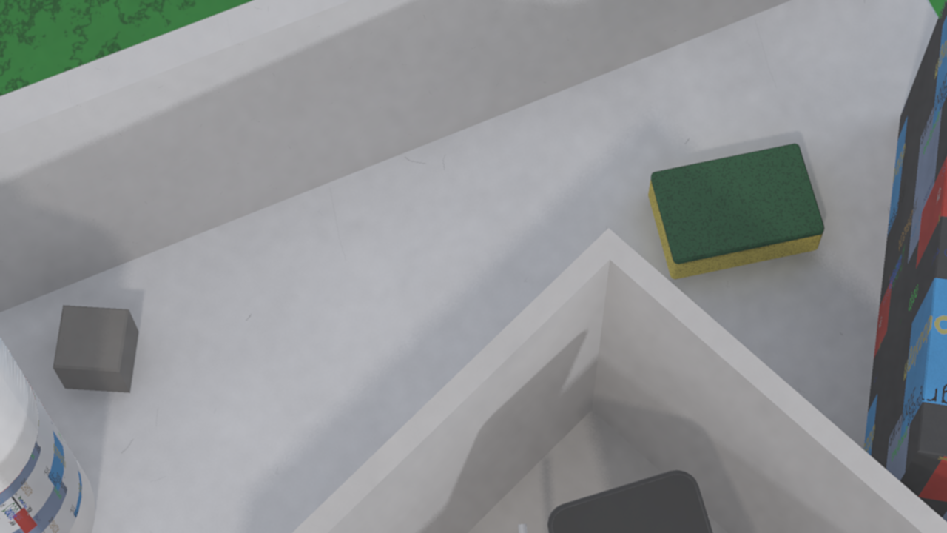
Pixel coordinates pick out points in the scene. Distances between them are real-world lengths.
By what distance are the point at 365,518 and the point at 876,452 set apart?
0.304 m

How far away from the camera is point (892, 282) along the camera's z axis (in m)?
1.161

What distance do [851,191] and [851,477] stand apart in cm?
32.7

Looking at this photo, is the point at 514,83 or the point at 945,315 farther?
the point at 514,83

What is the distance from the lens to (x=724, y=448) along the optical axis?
1.053m

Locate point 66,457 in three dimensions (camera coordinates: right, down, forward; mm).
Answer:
(-213, 100, 1095)

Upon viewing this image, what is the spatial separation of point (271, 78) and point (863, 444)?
38.9 cm

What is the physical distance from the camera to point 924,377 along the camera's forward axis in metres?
0.980

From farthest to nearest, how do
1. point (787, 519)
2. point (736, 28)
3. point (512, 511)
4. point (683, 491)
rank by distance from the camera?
point (736, 28)
point (512, 511)
point (787, 519)
point (683, 491)

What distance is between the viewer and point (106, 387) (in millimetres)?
1186

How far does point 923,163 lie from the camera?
1.107 metres

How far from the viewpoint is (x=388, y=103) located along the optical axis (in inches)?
46.66

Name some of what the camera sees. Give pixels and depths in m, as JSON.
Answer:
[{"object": "sponge", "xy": [735, 211], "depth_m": 1.200}]

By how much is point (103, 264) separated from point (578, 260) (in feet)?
1.156

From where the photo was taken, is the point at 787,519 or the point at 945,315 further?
the point at 787,519

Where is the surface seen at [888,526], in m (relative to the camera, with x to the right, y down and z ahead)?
(0.190, 0.119, 0.956)

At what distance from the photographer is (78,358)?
1.162 meters

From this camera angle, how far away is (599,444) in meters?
1.175
